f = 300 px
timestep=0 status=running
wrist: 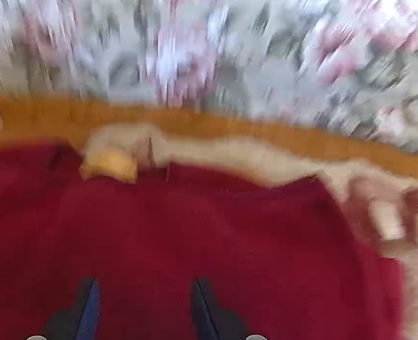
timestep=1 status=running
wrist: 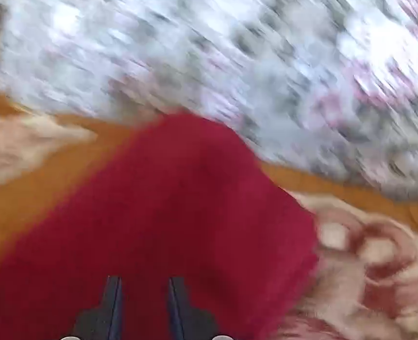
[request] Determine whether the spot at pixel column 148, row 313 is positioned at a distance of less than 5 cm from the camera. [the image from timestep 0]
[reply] No
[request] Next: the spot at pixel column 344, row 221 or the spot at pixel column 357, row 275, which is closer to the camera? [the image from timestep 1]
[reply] The spot at pixel column 357, row 275
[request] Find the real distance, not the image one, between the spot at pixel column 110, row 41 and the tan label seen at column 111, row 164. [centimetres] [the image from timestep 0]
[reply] 15.5 cm
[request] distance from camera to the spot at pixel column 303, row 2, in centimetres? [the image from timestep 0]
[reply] 25.5 cm
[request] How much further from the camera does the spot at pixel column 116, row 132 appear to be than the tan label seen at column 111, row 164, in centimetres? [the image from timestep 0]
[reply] 6.4 cm
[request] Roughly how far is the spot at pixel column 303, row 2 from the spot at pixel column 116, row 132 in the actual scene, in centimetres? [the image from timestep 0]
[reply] 22.9 cm
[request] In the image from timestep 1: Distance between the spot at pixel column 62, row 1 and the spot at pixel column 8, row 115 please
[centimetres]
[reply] 31.7 cm
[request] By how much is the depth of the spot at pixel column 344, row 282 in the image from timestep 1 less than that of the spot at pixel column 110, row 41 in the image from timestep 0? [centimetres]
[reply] 6.4 cm
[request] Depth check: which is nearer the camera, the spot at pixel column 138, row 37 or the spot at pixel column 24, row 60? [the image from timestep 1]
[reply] The spot at pixel column 138, row 37
